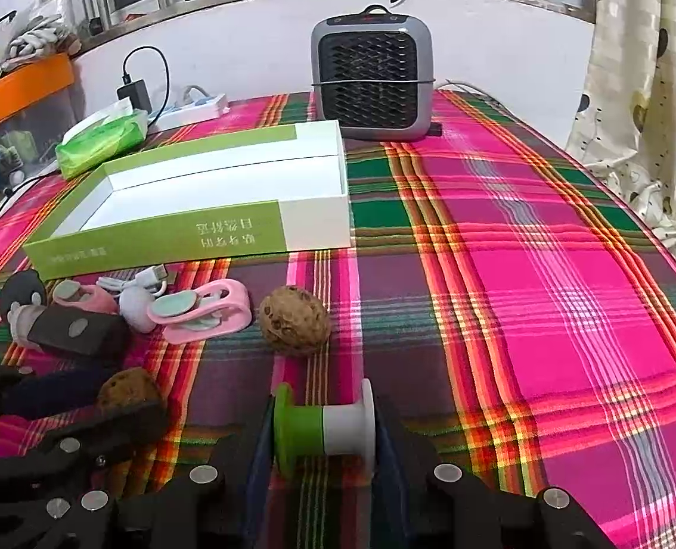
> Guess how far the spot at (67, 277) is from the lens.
21.9 cm
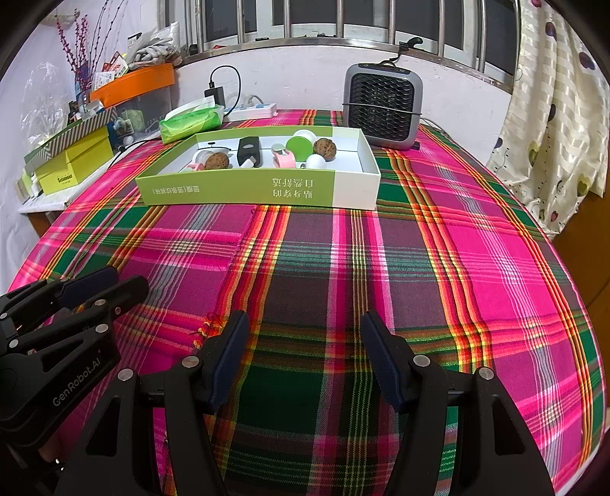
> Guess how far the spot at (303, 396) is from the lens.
9.6 cm
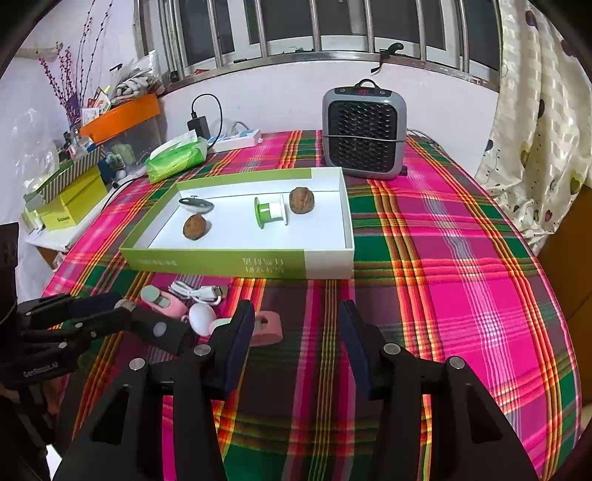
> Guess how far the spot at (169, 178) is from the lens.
41.1 cm
